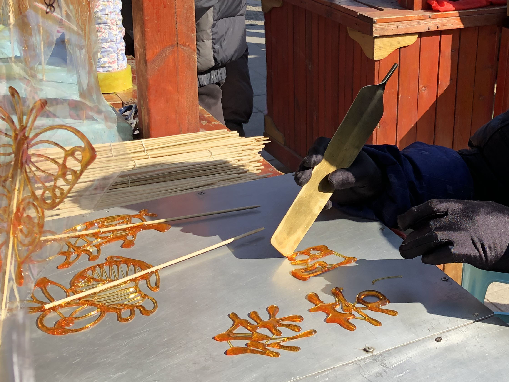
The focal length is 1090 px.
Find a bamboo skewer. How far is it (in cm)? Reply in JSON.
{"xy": [147, 270], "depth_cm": 133.9}
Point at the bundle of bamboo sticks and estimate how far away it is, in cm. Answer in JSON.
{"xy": [164, 169], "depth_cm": 168.1}
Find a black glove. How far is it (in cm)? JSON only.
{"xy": [465, 235], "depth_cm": 131.6}
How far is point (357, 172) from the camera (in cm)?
150.5
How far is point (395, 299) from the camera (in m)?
1.320
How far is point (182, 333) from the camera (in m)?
1.231
